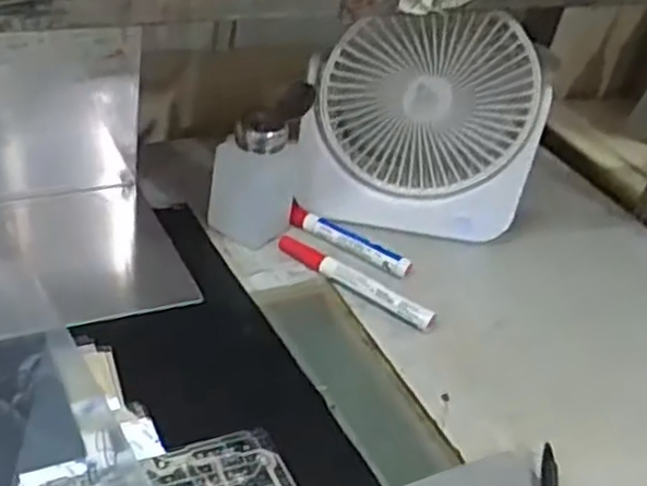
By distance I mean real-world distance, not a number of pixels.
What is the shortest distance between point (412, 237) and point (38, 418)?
359 mm

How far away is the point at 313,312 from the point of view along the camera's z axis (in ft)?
2.021

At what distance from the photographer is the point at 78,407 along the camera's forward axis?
0.478m

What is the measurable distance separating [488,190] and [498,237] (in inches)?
1.79

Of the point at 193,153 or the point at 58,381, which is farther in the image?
the point at 193,153

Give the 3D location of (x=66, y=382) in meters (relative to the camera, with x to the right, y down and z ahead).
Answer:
(-0.164, 0.089, 0.491)

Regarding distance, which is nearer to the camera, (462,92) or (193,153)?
(462,92)

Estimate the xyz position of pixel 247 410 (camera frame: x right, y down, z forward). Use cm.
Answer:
(-7.3, 16.1, 75.6)

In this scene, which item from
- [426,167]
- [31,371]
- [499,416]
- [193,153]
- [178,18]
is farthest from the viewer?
[193,153]

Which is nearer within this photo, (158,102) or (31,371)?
(31,371)

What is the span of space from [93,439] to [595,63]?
0.818 m

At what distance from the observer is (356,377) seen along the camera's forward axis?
1.848 feet

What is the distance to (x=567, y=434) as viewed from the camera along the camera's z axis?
0.554 meters

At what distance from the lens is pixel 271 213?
0.679m

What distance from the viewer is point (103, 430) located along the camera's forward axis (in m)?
0.460

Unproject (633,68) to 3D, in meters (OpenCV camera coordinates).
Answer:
(0.386, -0.217, 1.067)

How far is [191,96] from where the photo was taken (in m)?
0.819

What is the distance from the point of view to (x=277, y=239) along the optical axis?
26.70 inches

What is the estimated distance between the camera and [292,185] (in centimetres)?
68.5

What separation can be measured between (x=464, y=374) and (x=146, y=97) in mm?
433

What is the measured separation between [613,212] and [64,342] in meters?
0.557

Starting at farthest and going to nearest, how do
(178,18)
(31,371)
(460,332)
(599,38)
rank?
(599,38)
(460,332)
(31,371)
(178,18)

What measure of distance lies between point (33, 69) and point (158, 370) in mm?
326
